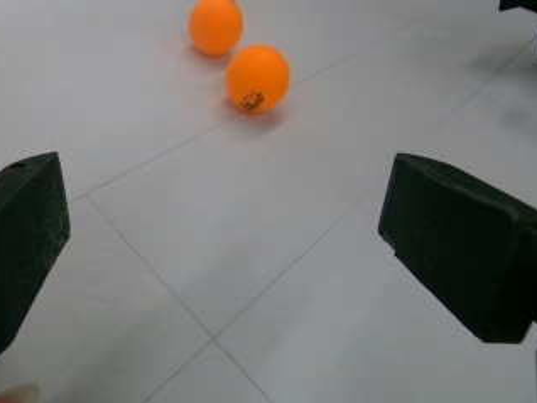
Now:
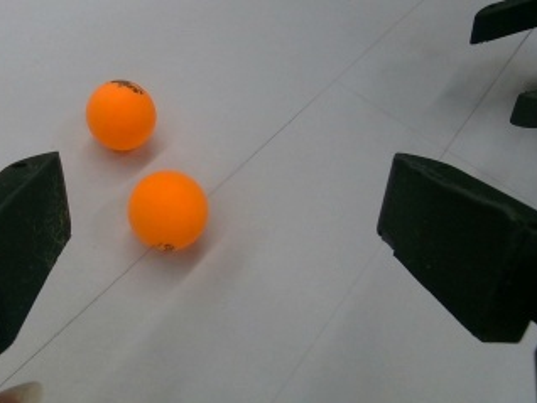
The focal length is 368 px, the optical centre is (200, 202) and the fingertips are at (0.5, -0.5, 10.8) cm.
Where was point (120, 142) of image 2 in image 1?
[214, 46]
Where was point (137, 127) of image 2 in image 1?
[229, 32]
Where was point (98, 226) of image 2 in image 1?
[193, 98]
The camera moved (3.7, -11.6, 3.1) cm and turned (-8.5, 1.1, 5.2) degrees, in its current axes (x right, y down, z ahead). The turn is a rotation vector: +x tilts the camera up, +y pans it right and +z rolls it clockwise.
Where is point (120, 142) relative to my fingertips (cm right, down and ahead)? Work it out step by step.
In image 1: (214, 46)
Lens distortion: small
With the camera's turn undone = (214, 46) rotated by (8.5, -1.1, -5.2) degrees = (190, -24)
Disparity in y = -24 - 142 = -166 px
Pixels from centre = -24 - 202 = -226 px
Depth = (focal length · move down - pixels from centre · move ahead) / disparity = (368 · (-11.6) - (-226) · 3.1) / (-166) = (-4268.8 - (-700.6)) / (-166) = -3568.2 / (-166) = 21.5 cm
Right of the camera = (x - centre x) · depth / focal length = (120 - 200) · 21.5 / 368 = -4.7 cm
Down from the camera = (y - centre y) · depth / focal length = (142 - 202) · 21.5 / 368 = -3.5 cm
From the fingertips = (right, down, depth) - fingertips = (-4.7, -3.5, 21.5) - (0.5, -0.5, 10.8) = (-5.2, -3.0, 10.7) cm
Would closing now pinch that exact spot? no
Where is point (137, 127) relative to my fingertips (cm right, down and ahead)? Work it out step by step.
In image 1: (229, 32)
Lens distortion: small
With the camera's turn undone = (229, 32) rotated by (8.5, -1.1, -5.2) degrees = (205, -41)
Disparity in y = -41 - 127 = -168 px
Pixels from centre = -41 - 202 = -243 px
Depth = (focal length · move down - pixels from centre · move ahead) / disparity = (368 · (-11.6) - (-243) · 3.1) / (-168) = (-4268.8 - (-753.3)) / (-168) = -3515.5 / (-168) = 20.9 cm
Right of the camera = (x - centre x) · depth / focal length = (137 - 200) · 20.9 / 368 = -3.6 cm
Down from the camera = (y - centre y) · depth / focal length = (127 - 202) · 20.9 / 368 = -4.3 cm
From the fingertips = (right, down, depth) - fingertips = (-3.6, -4.3, 20.9) - (0.5, -0.5, 10.8) = (-4.1, -3.8, 10.1) cm
Would closing now pinch that exact spot? no
